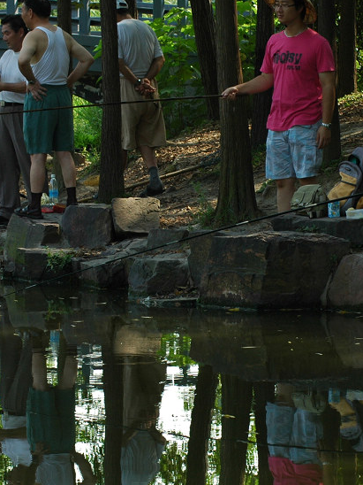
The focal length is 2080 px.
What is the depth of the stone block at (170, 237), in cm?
1628.1
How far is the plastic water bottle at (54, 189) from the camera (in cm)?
2225.8
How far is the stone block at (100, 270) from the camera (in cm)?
1643.7
